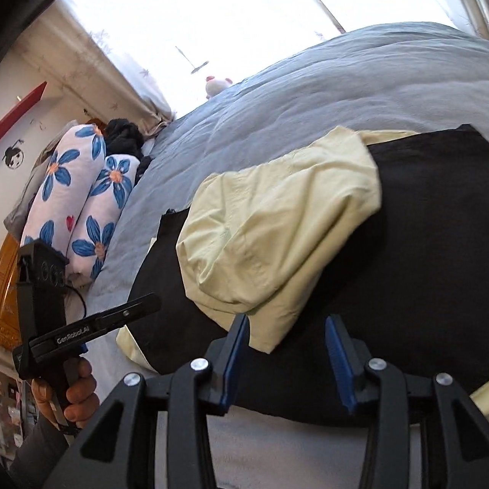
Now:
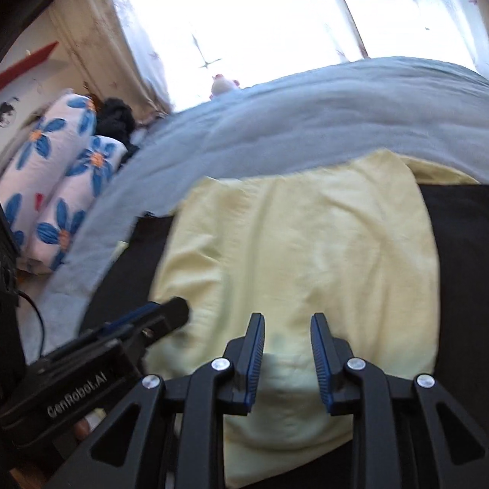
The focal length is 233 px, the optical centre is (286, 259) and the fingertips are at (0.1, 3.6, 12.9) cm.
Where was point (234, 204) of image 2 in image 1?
[229, 191]
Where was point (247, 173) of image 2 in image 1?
[241, 165]
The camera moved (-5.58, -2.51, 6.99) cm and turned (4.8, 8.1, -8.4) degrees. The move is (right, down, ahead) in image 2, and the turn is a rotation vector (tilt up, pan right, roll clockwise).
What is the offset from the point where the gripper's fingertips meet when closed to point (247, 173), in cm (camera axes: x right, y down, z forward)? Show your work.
Same point in image 1: (241, 165)
Lens distortion: small
With the camera's turn undone = (241, 165) rotated by (-4.8, -8.1, 8.4) degrees = (221, 176)
Parallax in x = 221 − 247 = -26 px
Pixels from centre = 221 − 286 = -65 px
Depth = (focal length × move right − pixels from centre × move ahead) ÷ parallax = (233 × (-5.58) − (-65) × 6.99) ÷ (-26) = (-1300.14 − (-454.35)) ÷ (-26) = -845.79 ÷ (-26) = 32.5 cm
Right of the camera ≈ -5.8 cm
Down from the camera ≈ -12.7 cm
Offset = (right, down, depth) − fingertips = (-5.8, -12.7, 32.5) − (0.1, 3.6, 12.9) = (-5.9, -16.3, 19.6) cm
Between the fingers? no
